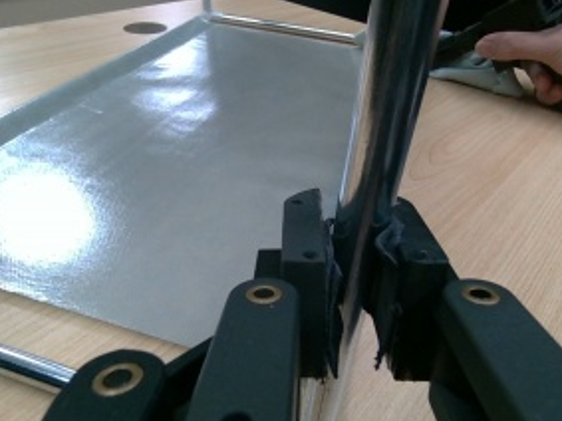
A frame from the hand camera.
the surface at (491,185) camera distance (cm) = 28.5
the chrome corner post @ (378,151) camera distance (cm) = 8.0
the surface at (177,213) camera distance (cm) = 24.8
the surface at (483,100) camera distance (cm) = 40.5
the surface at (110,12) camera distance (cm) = 56.3
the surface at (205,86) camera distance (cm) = 39.1
